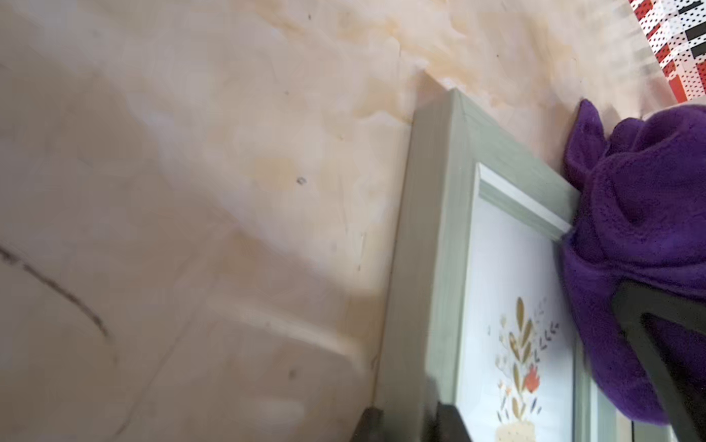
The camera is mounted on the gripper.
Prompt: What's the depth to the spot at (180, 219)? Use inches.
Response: 3.2 inches

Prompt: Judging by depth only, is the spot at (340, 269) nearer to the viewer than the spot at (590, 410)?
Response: Yes

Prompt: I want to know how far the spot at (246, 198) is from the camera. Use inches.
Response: 3.6 inches

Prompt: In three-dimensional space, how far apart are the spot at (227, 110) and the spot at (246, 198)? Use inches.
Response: 0.8 inches

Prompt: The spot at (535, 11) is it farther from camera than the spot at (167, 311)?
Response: Yes

